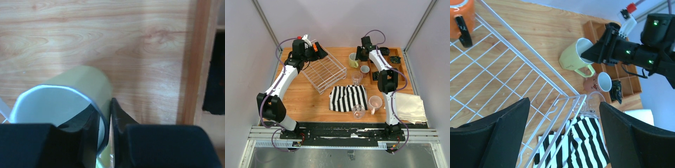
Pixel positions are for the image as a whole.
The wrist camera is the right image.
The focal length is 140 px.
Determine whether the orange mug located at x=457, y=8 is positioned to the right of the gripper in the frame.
No
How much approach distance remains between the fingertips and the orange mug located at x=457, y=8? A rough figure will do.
Approx. 16 cm
